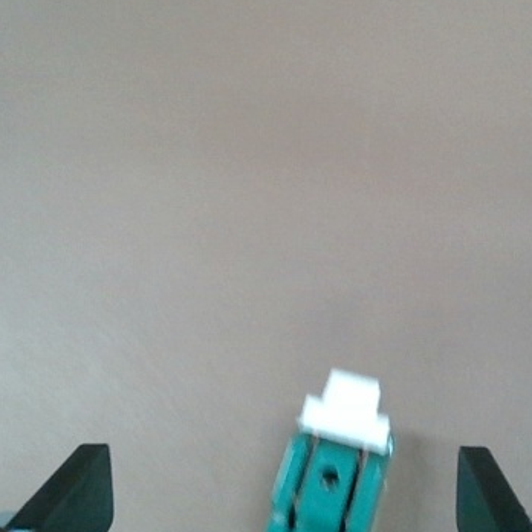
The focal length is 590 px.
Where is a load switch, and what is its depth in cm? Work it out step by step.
Position in the image: (329, 517)
Edges: (274, 488), (374, 514)
Size in pixels = √((374 − 274)² + (514 − 488)²) = 103 px
True size ≈ 4.2 cm
Depth = focal length × true size / size in pixels = 590 × 4.2 / 103 = 24.1 cm
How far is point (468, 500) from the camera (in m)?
0.14
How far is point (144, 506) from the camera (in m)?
0.29
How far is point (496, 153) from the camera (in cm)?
37.5
